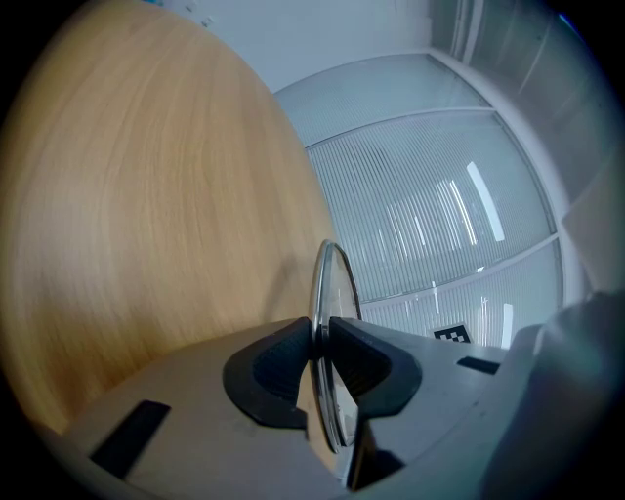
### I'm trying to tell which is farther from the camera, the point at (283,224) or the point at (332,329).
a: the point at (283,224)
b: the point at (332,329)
a

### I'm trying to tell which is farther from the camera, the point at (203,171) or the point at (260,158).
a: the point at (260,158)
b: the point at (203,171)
a

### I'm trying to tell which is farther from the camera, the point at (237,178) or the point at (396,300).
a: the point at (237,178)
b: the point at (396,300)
b

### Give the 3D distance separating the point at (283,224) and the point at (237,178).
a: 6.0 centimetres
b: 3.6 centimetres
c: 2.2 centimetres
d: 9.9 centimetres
d

